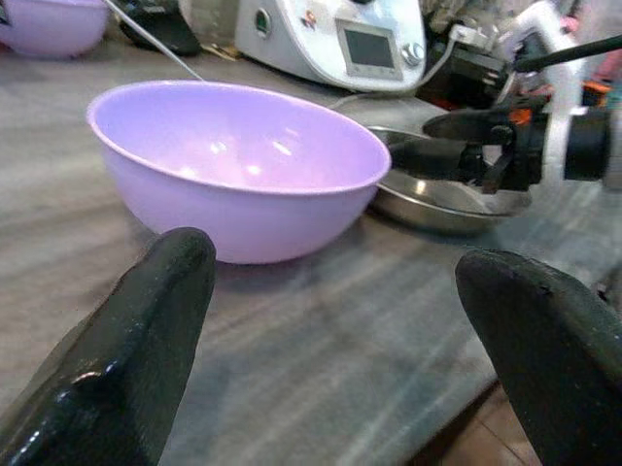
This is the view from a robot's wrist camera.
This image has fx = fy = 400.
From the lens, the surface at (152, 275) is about 7 centimeters away.
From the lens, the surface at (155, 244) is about 9 centimeters away.
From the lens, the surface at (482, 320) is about 9 centimeters away.
